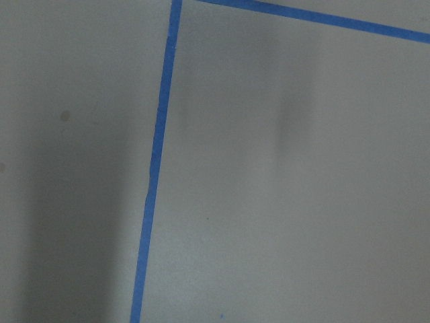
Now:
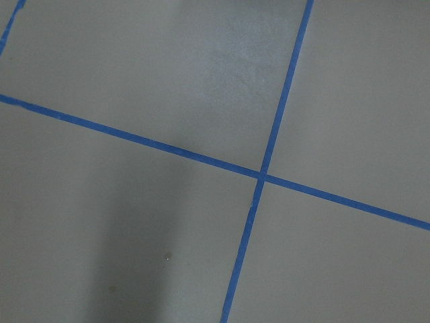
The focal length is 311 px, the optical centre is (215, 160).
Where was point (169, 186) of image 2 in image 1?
[49, 22]
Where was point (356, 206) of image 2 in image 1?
[313, 19]
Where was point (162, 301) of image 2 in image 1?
[70, 173]
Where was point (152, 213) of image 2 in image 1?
[32, 63]
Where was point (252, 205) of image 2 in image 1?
[170, 35]
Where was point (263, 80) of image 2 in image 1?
out of view
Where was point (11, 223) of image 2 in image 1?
out of view
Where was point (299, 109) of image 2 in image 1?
out of view
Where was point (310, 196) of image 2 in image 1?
[248, 12]
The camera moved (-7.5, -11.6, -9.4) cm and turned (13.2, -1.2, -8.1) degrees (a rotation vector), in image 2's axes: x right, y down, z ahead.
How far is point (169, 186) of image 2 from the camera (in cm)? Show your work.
In image 1: (49, 22)
Lens distortion: small
Corrected for the turn = (49, 22) rotated by (-13.2, 1.2, 8.1) degrees = (84, 83)
Shift in y = 83 − 186 = -103 px
Pixels from centre = 83 − 160 = -77 px
Depth = (focal length × move down − pixels from centre × move ahead) / shift = (311 × (-11.6) − (-77) × (-9.4)) / (-103) = (-3607.6 − 723.8) / (-103) = -4331.4 / (-103) = 42.1 cm
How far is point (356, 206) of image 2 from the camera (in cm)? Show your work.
In image 1: (313, 19)
Lens distortion: small
Corrected for the turn = (313, 19) rotated by (-13.2, 1.2, 8.1) degrees = (326, 112)
Shift in y = 112 − 206 = -94 px
Pixels from centre = 112 − 160 = -48 px
Depth = (focal length × move down − pixels from centre × move ahead) / shift = (311 × (-11.6) − (-48) × (-9.4)) / (-94) = (-3607.6 − 451.2) / (-94) = -4058.8 / (-94) = 43.2 cm
